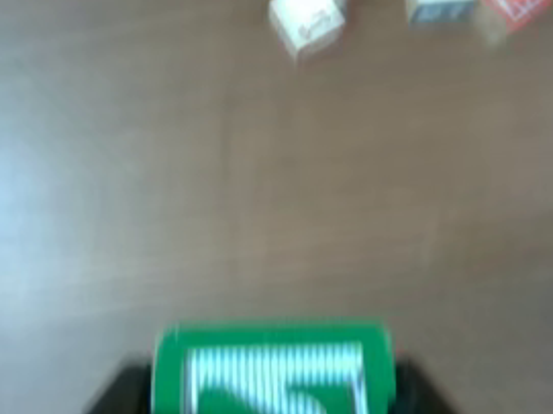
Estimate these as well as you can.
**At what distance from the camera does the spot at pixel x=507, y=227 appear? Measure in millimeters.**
362 millimeters.

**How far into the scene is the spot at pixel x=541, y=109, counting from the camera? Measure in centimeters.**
36.6 centimeters.

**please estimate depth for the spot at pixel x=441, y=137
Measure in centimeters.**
36.5 centimeters.

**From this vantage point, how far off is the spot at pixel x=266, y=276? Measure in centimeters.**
36.2 centimeters.

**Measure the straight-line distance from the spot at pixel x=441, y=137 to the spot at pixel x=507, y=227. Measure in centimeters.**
6.0 centimeters.

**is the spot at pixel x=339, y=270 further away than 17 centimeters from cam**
Yes.

